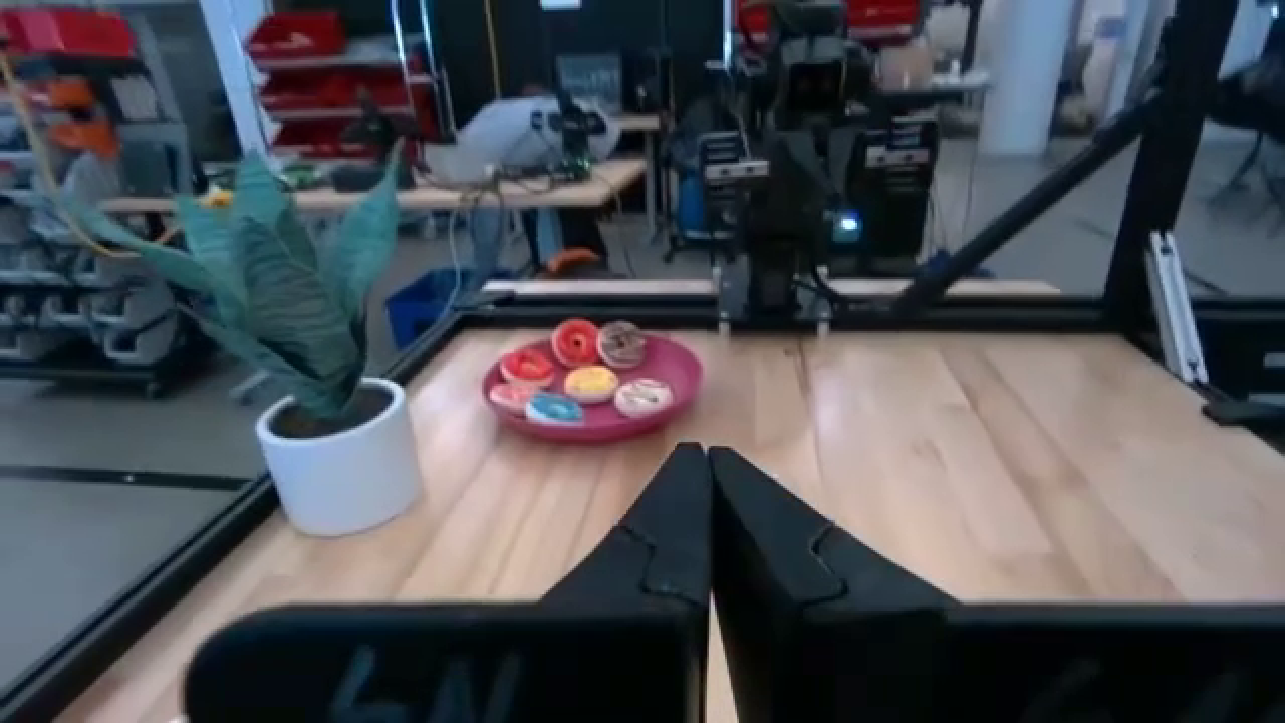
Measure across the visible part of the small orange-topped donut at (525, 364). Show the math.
Actual size: about 4.8 cm
Edge pixels: (500, 368), (553, 368)
Apparent size = 553 - 500 = 53 px
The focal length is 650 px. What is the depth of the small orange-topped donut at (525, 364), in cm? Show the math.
Distance from the camera = focal length * actual size / apparent size = 650 * 4.8 / 53 = 58.9 cm
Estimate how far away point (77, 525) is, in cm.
180.8
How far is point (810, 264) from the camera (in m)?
0.708
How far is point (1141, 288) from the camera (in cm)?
65.1
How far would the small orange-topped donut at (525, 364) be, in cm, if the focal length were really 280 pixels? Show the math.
Distance from the camera = focal length * actual size / apparent size = 280 * 4.8 / 53 = 25.4 cm
